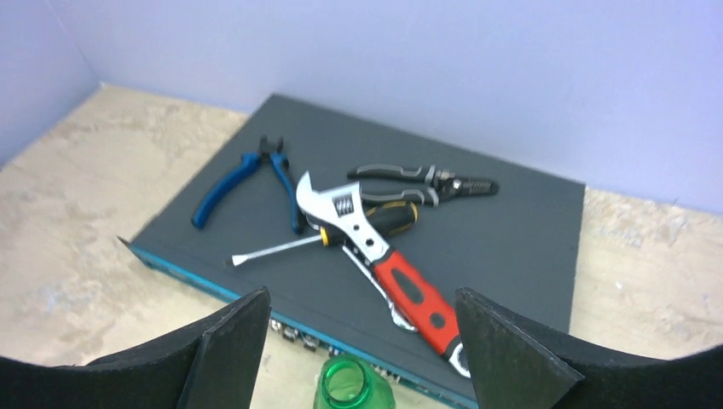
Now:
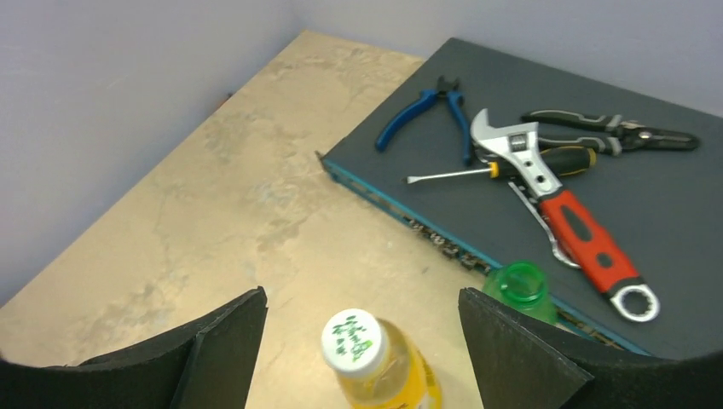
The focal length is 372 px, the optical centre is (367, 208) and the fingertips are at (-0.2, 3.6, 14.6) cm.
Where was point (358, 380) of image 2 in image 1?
out of view
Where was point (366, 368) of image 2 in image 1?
out of view
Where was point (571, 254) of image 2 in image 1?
[408, 318]
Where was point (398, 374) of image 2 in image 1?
out of view
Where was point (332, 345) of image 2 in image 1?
out of view
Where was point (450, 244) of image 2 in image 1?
[288, 327]
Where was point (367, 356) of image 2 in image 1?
out of view
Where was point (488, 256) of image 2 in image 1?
[327, 335]
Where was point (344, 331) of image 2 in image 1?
out of view
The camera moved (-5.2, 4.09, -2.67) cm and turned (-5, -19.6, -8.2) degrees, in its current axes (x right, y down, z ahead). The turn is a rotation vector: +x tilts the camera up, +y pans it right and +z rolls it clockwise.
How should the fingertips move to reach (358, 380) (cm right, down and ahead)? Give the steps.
Same point in image 1: out of view, so can't triangulate
Depth by eye ~ 17.2 cm
Right of the camera = (x - centre x) * depth / focal length = (358 - 367) * 17.2 / 372 = -0.4 cm
Down from the camera = (y - centre y) * depth / focal length = (380 - 208) * 17.2 / 372 = 8.0 cm
Offset = (right, down, depth) - fingertips = (-0.4, 8.0, 17.2) - (-0.2, 3.6, 14.6) = (-0.2, 4.4, 2.6) cm
Would the fingertips close on that exact spot? no
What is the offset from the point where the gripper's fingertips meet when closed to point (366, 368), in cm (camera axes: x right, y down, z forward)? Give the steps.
Same point in image 1: out of view, so can't triangulate
Depth by eye ~ 16.6 cm
Right of the camera = (x - centre x) * depth / focal length = (366 - 367) * 16.6 / 372 = 0.0 cm
Down from the camera = (y - centre y) * depth / focal length = (368 - 208) * 16.6 / 372 = 7.1 cm
Offset = (right, down, depth) - fingertips = (0.0, 7.1, 16.6) - (-0.2, 3.6, 14.6) = (0.2, 3.5, 2.0) cm
Would the fingertips close on that exact spot? no
